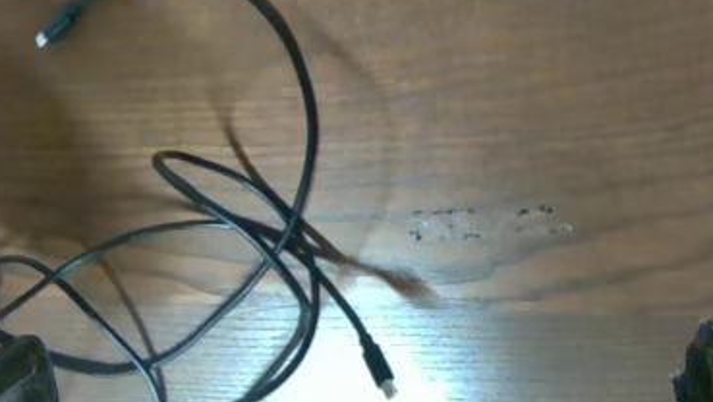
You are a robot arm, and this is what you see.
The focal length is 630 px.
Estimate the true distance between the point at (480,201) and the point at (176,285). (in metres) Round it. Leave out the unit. 0.18
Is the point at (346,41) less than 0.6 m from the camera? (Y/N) Y
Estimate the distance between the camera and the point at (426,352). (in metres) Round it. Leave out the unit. 0.34
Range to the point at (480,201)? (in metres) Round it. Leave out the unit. 0.32
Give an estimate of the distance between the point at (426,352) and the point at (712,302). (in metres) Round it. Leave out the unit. 0.14
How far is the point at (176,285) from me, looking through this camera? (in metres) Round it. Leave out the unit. 0.37
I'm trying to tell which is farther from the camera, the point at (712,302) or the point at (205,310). point at (205,310)
